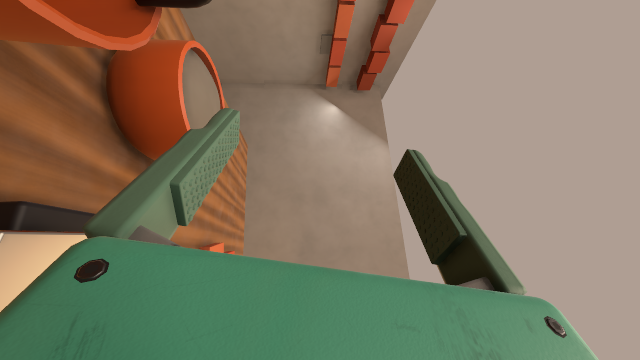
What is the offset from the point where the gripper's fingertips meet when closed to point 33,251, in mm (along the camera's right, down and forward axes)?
(-207, 73, 17)

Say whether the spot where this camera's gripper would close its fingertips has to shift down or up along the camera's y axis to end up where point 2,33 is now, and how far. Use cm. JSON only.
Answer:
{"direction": "up", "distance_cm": 4.2}

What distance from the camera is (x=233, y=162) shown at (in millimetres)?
830

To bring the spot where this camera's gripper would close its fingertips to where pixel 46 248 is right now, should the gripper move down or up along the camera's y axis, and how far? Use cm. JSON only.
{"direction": "down", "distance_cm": 7.3}

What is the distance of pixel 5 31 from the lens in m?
0.095

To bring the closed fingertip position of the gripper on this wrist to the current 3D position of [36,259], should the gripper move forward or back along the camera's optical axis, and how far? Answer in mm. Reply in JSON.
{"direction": "forward", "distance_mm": 19}

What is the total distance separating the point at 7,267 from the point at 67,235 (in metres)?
0.037

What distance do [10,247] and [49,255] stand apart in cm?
2.8

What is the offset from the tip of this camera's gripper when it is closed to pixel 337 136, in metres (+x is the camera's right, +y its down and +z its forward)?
(0.205, -0.494, 2.534)

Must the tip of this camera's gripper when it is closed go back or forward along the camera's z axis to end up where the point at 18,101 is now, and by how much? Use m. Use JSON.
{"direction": "forward", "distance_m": 0.046}

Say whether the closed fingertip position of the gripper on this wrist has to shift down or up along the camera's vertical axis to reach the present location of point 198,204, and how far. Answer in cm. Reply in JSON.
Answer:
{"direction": "down", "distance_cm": 3.2}

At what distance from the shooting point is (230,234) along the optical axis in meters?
0.769

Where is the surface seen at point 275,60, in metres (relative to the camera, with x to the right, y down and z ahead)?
(-0.489, -1.312, 2.482)

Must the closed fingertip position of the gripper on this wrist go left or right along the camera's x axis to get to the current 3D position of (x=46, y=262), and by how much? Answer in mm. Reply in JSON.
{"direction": "left", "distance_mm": 209}

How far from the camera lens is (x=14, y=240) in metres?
0.149

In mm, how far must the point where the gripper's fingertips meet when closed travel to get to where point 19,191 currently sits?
261

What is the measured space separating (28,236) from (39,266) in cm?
2.7

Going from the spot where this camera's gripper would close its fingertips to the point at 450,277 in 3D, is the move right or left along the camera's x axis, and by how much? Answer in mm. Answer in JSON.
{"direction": "right", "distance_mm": 52}

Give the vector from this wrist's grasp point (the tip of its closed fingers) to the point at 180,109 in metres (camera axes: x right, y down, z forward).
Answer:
(-0.178, -0.067, 0.140)

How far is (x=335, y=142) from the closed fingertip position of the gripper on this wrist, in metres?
2.550
